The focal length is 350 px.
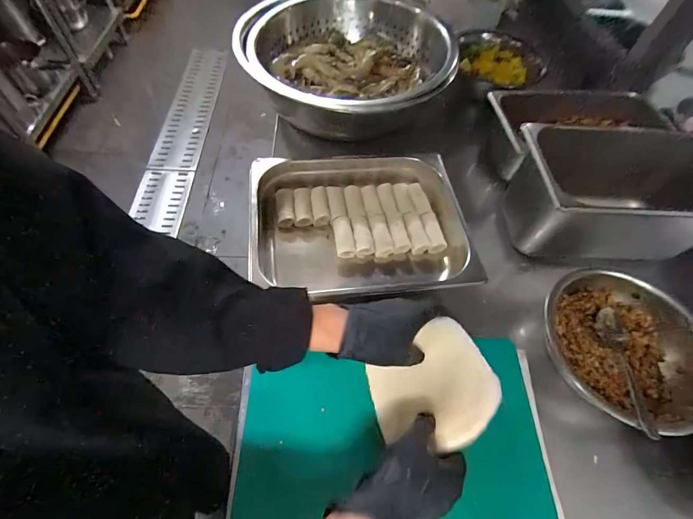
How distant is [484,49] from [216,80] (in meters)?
1.95

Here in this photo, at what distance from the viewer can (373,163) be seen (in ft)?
1.95

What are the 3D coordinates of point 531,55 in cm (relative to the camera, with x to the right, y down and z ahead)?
(41.6, -45.9, 77.6)

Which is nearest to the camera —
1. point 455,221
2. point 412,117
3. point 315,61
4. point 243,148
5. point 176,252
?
point 176,252

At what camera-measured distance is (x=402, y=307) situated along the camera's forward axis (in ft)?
1.25

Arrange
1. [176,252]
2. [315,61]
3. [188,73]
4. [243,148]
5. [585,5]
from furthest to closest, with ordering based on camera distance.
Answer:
1. [188,73]
2. [243,148]
3. [585,5]
4. [315,61]
5. [176,252]

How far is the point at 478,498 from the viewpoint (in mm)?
405

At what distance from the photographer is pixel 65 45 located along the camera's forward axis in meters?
1.80

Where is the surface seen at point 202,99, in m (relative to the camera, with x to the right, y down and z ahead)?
(-0.995, -1.108, 2.390)

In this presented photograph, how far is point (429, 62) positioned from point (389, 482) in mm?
795

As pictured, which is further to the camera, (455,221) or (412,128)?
(412,128)

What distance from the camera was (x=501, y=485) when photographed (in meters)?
0.41

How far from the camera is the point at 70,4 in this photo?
6.371 ft

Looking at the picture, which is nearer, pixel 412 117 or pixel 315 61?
pixel 412 117

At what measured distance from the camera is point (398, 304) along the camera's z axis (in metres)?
0.39

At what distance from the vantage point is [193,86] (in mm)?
2409

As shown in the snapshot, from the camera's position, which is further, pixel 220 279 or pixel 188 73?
pixel 188 73

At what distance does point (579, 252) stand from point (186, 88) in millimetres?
2727

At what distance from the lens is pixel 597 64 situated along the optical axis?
96.0cm

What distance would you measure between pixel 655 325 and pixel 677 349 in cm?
3.8

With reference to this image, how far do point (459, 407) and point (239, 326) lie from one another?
0.859 ft

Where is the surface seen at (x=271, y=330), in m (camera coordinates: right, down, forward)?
(-0.075, 0.070, 0.342)

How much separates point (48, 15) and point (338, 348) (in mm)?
2385
